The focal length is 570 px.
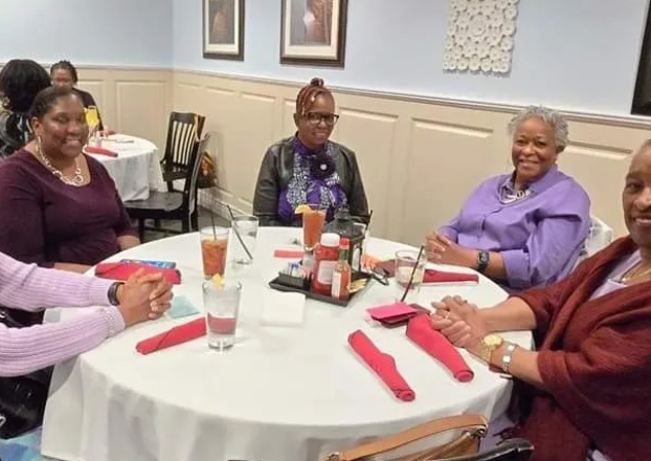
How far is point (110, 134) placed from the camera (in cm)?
426

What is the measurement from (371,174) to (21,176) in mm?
2360

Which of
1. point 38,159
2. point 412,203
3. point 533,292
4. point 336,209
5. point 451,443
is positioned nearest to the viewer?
point 451,443

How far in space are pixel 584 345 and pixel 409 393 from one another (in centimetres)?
42

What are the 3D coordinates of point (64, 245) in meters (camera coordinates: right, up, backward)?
(-0.95, -0.06, -2.04)

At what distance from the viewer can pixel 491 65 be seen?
3.00 meters

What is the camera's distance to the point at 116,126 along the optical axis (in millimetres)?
5812

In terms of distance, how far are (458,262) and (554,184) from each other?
18.5 inches

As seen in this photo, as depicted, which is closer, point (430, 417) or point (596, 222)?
point (430, 417)

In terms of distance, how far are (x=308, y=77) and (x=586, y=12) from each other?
6.89 ft

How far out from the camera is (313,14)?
4.04m

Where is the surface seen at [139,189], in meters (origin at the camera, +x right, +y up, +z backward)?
(-1.21, 0.27, -3.66)

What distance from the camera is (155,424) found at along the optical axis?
1116 mm

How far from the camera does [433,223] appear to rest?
344 cm

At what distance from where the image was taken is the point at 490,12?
2.95m

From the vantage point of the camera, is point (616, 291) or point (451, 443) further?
point (616, 291)

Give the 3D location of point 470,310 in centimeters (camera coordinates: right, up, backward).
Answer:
(37, -21, -150)

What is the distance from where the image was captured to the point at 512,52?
2.91 metres

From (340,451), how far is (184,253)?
0.98 m

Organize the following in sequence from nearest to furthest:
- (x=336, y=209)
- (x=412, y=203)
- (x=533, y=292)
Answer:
1. (x=533, y=292)
2. (x=336, y=209)
3. (x=412, y=203)

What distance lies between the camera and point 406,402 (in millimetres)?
1138

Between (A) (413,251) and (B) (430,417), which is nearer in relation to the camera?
(B) (430,417)

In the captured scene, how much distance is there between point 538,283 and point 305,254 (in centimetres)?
91
